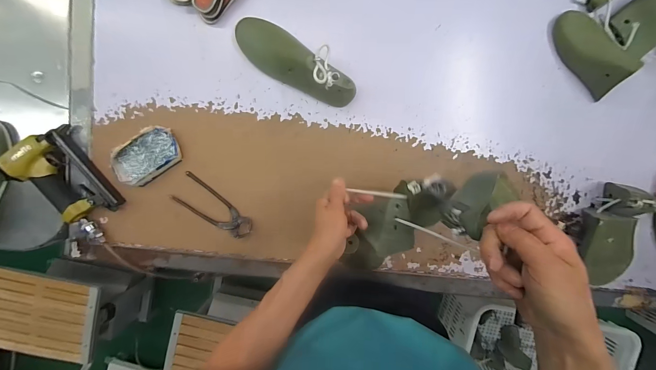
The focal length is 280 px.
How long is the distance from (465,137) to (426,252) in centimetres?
24.7

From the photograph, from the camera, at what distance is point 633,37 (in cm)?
50.1

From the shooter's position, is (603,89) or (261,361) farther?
(603,89)

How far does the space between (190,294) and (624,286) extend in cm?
160.5

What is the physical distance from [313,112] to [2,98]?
24.63 inches

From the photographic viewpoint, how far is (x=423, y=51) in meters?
0.55

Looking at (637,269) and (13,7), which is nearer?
(637,269)

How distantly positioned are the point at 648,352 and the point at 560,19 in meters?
1.64

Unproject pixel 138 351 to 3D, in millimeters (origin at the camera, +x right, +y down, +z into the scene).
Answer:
(-849, 746, 1250)

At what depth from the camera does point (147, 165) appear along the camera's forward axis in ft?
1.83

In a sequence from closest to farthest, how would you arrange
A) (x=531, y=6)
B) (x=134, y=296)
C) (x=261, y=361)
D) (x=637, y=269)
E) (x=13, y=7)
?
(x=261, y=361) → (x=531, y=6) → (x=637, y=269) → (x=13, y=7) → (x=134, y=296)

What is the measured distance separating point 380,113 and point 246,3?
33.0 centimetres

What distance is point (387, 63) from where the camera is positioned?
1.828 feet

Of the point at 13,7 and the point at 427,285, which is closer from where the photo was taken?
the point at 427,285

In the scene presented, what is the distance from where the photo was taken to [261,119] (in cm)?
56.0

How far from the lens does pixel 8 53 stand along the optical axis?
659 mm

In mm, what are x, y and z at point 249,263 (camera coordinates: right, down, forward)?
(-172, 171, 612)

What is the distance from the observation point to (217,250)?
0.59 metres

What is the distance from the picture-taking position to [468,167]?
553 millimetres

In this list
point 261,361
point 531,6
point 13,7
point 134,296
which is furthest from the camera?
point 134,296

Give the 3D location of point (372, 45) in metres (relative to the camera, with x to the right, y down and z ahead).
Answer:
(0.089, -0.280, 0.561)

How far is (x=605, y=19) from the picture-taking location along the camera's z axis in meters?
0.53

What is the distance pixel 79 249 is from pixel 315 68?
61.9cm
